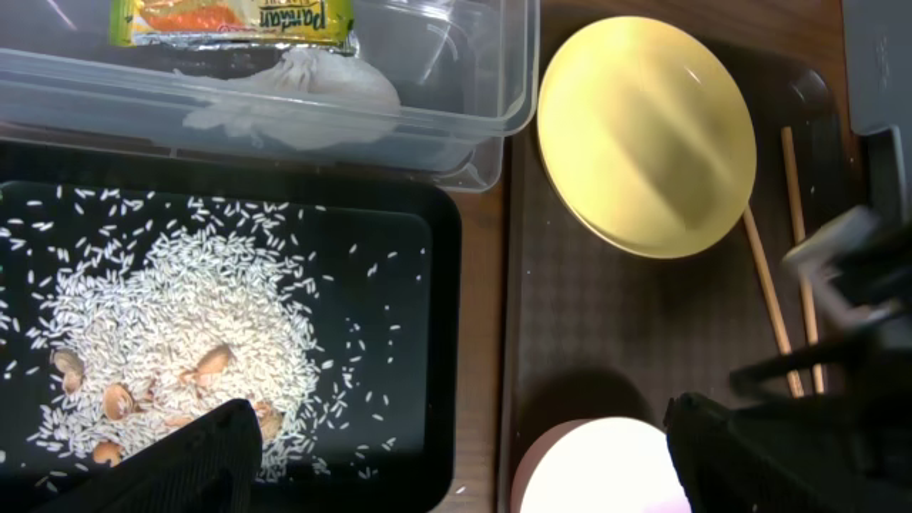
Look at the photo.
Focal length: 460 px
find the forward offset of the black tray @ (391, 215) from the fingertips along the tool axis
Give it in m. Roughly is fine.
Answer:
0.22
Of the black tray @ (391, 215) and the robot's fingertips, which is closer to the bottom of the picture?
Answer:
the robot's fingertips
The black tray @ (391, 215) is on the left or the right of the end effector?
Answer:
left
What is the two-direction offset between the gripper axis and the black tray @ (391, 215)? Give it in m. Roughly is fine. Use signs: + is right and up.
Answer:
(-0.04, -0.04)
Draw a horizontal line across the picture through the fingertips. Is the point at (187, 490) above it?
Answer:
no
